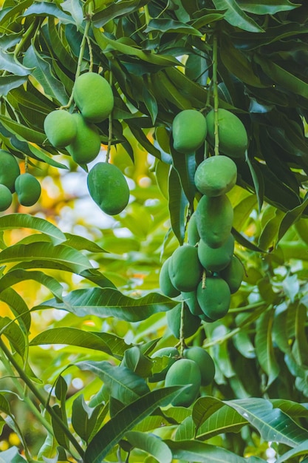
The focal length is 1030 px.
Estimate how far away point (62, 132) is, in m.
1.85
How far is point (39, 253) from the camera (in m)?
2.12
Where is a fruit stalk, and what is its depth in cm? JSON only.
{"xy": [216, 92], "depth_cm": 197.9}
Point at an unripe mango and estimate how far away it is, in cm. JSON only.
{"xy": [214, 220], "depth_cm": 190.9}
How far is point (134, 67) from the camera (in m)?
1.99
